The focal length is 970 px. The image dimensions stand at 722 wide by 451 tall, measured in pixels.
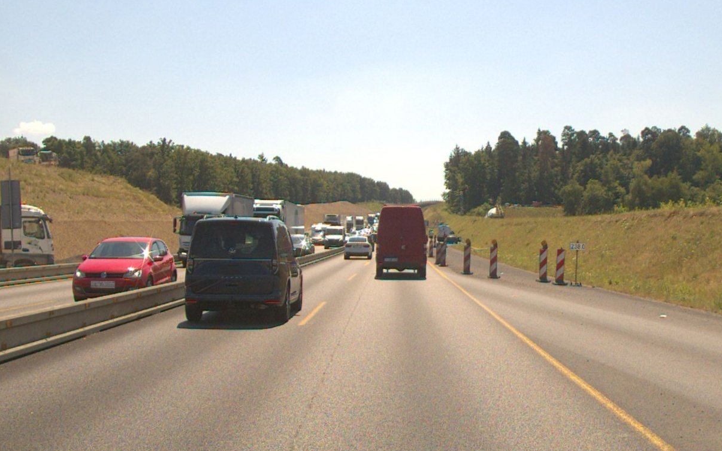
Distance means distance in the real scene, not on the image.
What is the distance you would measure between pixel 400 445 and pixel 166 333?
887 centimetres

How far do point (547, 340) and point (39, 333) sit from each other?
723 cm

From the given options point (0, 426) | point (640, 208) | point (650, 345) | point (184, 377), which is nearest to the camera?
point (0, 426)

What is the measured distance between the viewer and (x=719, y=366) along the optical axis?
11.7 meters

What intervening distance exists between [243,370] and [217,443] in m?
3.74

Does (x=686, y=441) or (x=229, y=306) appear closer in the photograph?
(x=686, y=441)

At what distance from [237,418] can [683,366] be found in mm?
6045

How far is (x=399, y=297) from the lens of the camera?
2418cm

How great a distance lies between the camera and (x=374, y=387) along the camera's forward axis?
987 cm

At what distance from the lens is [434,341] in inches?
559

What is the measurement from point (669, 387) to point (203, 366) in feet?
17.4

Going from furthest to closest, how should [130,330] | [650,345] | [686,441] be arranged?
[130,330] > [650,345] > [686,441]

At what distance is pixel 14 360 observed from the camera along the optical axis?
12014mm

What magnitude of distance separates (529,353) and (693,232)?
2896 cm

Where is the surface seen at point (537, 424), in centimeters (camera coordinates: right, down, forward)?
(148, 159, 800)

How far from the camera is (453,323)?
17239mm

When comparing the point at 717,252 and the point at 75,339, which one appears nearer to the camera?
the point at 75,339

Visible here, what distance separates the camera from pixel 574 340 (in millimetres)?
14507

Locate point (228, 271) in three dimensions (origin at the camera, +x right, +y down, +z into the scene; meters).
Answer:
(-2.18, 0.72, 16.10)

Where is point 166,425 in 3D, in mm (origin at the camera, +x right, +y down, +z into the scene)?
(-1571, 1547, 7941)

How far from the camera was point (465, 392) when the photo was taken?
31.3 ft

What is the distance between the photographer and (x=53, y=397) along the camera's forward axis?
30.4 feet
